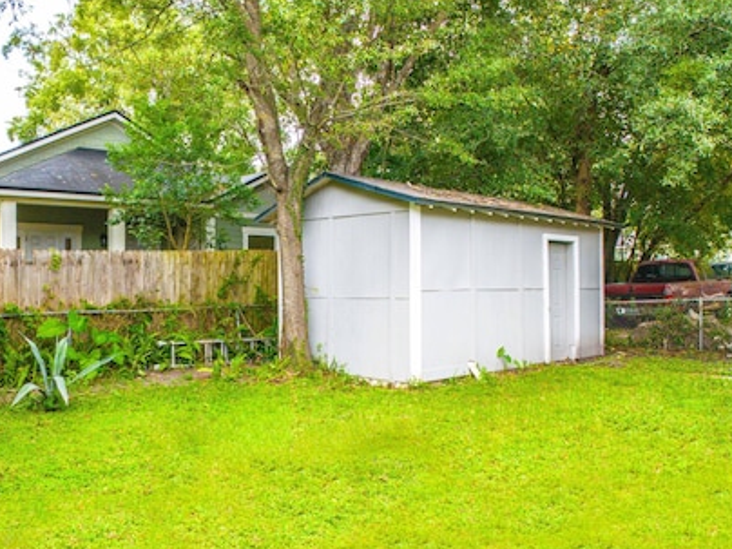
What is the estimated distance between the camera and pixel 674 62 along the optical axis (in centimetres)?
1148

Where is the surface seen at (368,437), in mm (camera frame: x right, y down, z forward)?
(20, 1445, 5821)

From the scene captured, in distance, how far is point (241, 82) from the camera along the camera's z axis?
894 centimetres

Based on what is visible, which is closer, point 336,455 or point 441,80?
point 336,455

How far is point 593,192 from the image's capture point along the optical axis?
17067 mm

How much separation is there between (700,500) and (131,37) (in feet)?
39.5

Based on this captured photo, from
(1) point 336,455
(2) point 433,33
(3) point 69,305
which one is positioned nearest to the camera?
(1) point 336,455

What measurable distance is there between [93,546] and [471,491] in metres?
2.43

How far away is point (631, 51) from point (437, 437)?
8.73m

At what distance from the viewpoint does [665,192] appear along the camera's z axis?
1607 cm

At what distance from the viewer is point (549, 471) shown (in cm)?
494

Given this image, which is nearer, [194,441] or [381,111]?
[194,441]

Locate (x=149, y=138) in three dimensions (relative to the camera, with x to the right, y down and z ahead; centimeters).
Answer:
(-373, -234, 1115)

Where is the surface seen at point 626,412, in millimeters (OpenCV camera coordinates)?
(2610, 1387, 6731)

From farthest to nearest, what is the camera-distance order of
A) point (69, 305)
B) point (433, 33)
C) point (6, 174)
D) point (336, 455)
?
point (6, 174)
point (433, 33)
point (69, 305)
point (336, 455)

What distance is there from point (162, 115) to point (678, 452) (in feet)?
30.8

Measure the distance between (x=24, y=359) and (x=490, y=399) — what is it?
5732 mm

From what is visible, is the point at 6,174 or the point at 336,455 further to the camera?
the point at 6,174

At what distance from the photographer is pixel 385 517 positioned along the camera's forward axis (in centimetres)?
408

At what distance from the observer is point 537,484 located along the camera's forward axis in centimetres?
468

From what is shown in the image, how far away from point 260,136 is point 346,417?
15.0 ft

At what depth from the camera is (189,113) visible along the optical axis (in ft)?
34.4

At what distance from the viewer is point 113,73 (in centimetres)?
2255
